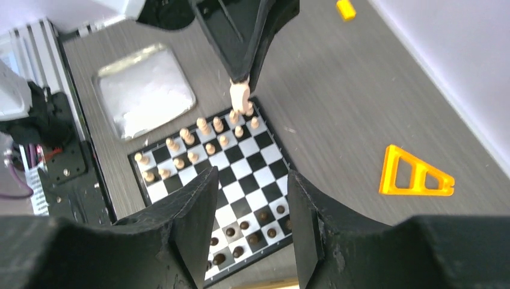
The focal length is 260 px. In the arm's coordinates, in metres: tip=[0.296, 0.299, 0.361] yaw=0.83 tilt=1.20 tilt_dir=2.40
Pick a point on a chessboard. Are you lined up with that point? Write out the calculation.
Chessboard: pixel (252, 227)
Spot straight below the gripper: (254, 213)
Offset right in the image ≈ -0.004 m
Offset up in the image ≈ -0.024 m
Image right, in the arm's axes = (cos(yaw), sin(yaw)) = (cos(0.83), sin(0.83)) = (0.675, 0.738)
Image up, in the arm's axes = (-sin(yaw), cos(yaw)) = (-0.738, 0.675)
Move = offset right * image right + offset up * image up = -0.004 * (0.675, 0.738) + (-0.024) * (-0.738, 0.675) = (0.015, -0.019) m
Goal = tip + move = (0.296, 0.299) + (0.015, -0.019) = (0.311, 0.280) m
Length of the move = sqrt(0.015^2 + (-0.019)^2) = 0.024 m
Lined up (within 0.02 m)? 0.024 >= 0.02, so no
